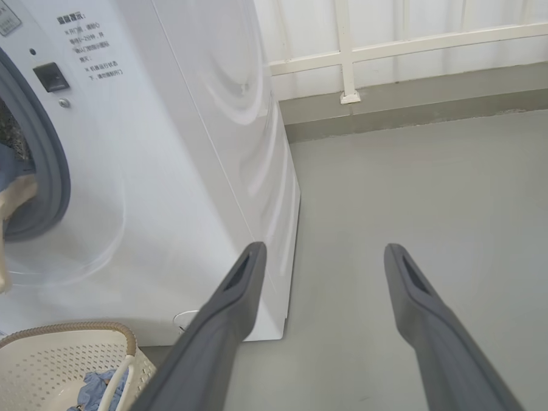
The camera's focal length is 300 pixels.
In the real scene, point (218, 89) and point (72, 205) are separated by 22 cm, point to point.
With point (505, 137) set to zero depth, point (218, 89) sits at -39 cm.
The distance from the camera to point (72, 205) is 38 cm.
